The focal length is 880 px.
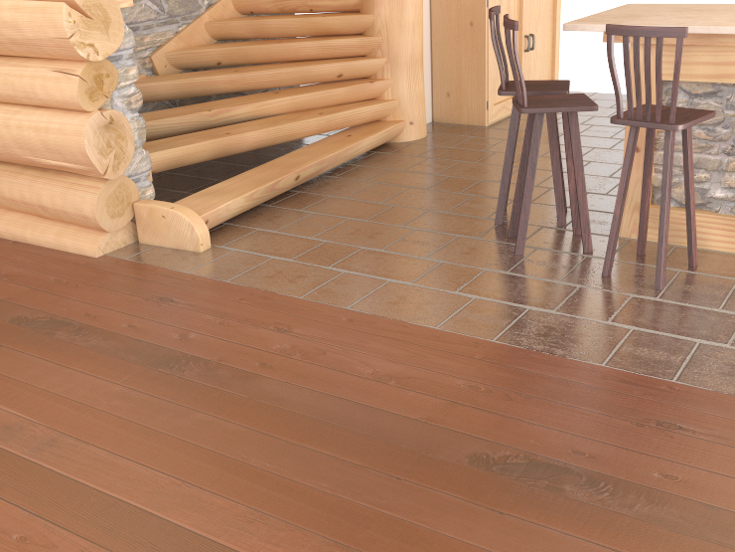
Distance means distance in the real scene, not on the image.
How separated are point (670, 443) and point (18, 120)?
4237 millimetres

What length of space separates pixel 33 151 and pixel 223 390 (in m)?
2.53

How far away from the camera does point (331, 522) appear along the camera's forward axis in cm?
291

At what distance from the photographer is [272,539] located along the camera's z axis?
284 cm

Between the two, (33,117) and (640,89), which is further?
(33,117)

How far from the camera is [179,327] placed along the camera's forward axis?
4.39 metres

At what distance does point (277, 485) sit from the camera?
3111 millimetres

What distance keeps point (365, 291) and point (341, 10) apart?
3902 millimetres

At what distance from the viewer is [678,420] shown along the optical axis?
3394mm

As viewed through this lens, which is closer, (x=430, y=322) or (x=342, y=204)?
(x=430, y=322)

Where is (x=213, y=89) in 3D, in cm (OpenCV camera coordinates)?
(-126, -152, 713)

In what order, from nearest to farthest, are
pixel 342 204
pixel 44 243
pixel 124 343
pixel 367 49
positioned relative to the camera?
pixel 124 343, pixel 44 243, pixel 342 204, pixel 367 49

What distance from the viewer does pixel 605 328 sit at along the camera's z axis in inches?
164

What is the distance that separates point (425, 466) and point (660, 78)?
2.25 metres

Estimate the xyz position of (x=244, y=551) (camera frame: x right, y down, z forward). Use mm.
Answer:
(-388, 869, 2791)

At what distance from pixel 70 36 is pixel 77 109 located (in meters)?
0.45

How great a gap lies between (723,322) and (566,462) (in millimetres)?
1462

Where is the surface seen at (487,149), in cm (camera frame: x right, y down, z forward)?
(102, -107, 749)

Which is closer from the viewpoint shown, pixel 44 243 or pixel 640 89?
pixel 640 89

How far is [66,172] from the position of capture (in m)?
5.59

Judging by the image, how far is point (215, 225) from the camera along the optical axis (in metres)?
5.70

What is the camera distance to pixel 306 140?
813cm

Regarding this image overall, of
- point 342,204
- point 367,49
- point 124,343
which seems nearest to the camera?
point 124,343
